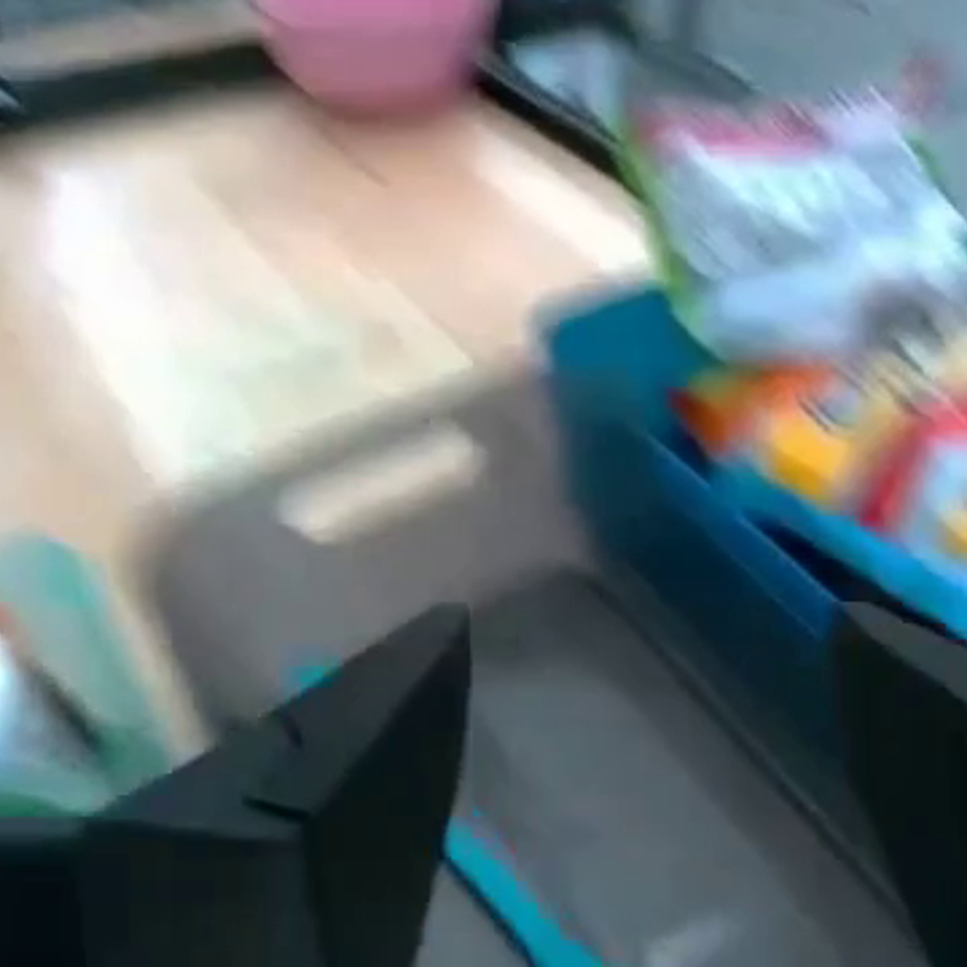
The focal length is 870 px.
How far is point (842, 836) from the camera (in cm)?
23.4
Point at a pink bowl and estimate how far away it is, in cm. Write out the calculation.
Position in the image: (377, 55)
Opposite edges: (272, 56), (474, 56)
Size in pixels = 474 - 272 = 202 px
Physical size ≈ 12.8 cm
Depth = focal length * physical size / size in pixels = 870 * 12.8 / 202 = 55.1 cm
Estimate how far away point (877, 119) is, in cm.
30.1
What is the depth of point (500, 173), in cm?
52.6
